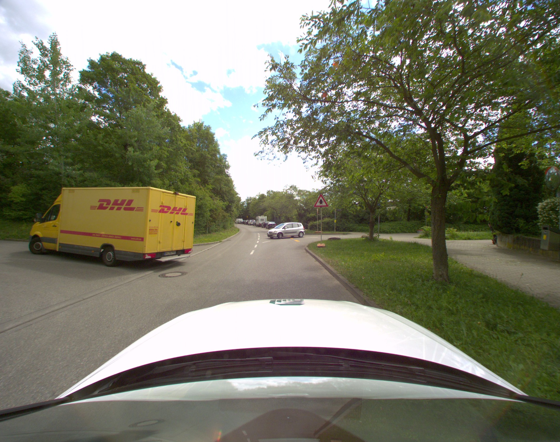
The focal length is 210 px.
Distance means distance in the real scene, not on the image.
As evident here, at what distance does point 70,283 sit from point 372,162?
8.94 metres

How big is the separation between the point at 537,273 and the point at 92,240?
1346 centimetres

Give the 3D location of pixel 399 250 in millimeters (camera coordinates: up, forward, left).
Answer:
(-1434, 10083, -5562)

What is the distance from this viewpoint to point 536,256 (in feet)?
26.3

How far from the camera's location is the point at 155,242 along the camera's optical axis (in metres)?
6.68

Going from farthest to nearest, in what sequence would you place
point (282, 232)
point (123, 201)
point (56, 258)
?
point (282, 232) → point (56, 258) → point (123, 201)

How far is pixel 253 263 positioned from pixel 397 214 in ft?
25.1

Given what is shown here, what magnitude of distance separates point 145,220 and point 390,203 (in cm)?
1134

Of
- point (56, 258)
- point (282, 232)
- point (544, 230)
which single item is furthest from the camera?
point (282, 232)

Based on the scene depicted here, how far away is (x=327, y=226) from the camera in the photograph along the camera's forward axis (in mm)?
29259

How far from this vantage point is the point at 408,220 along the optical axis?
2828 centimetres

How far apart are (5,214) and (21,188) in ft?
10.2

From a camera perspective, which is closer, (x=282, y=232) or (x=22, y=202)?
(x=22, y=202)

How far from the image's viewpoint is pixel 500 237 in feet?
36.9

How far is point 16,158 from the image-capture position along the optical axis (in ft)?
42.5

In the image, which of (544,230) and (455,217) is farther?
(455,217)

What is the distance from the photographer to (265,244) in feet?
47.4

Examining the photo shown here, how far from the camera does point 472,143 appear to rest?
12.5 ft

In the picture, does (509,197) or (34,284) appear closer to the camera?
(34,284)

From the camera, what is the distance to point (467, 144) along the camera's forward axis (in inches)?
152

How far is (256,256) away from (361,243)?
269 inches

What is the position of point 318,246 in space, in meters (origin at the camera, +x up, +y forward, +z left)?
(-1.42, 11.14, -1.85)

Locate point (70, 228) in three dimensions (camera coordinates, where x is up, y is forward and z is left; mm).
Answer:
(-326, 7886, 8016)
